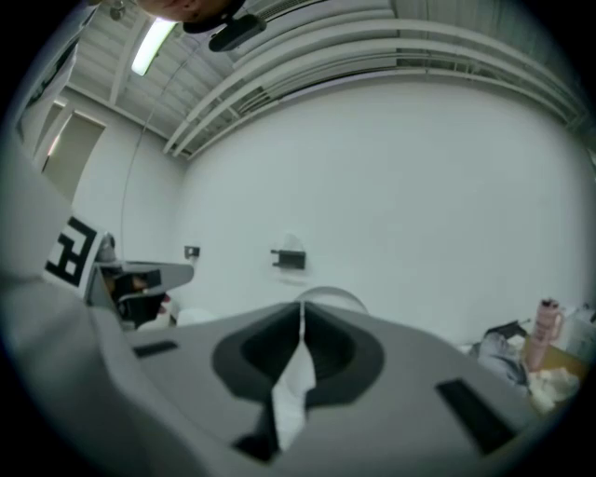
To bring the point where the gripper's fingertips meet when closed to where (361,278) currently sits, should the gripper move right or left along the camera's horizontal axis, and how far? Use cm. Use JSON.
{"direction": "right", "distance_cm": 29.3}

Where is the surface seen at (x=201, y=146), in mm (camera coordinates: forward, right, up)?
(1643, -1514, 1341)

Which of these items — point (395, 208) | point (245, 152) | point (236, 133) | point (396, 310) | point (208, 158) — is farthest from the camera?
point (208, 158)

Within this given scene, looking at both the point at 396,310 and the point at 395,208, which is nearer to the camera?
the point at 396,310

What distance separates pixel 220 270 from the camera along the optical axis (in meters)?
1.046

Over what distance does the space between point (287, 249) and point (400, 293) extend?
59.0cm

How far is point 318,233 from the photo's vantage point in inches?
29.63

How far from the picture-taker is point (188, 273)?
142mm

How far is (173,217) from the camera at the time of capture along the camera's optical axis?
1850 mm

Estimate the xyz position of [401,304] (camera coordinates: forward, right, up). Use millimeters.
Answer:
(518, 456, -314)

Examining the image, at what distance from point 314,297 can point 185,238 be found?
177.7 centimetres

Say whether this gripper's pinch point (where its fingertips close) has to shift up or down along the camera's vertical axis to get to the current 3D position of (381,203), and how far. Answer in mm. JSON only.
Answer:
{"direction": "up", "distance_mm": 211}

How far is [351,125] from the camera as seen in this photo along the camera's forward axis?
781 mm

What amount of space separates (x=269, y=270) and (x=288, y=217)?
13.74 inches

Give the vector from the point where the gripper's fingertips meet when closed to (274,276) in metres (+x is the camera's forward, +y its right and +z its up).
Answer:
(0.713, -0.159, -0.196)

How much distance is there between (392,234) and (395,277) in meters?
0.199

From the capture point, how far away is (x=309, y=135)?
907mm

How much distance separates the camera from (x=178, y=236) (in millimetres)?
1598

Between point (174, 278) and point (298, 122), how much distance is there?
1.323 m

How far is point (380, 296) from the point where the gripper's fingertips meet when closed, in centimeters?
63.4

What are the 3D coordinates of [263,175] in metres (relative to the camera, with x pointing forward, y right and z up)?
(1.019, -0.300, 0.464)

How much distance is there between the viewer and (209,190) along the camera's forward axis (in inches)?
54.01

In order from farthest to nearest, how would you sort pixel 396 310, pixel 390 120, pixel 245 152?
pixel 245 152
pixel 390 120
pixel 396 310

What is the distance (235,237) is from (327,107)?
1291 mm

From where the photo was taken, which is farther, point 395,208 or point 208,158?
point 208,158

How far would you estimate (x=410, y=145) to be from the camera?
0.605m

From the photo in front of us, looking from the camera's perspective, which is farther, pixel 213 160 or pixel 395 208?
pixel 213 160
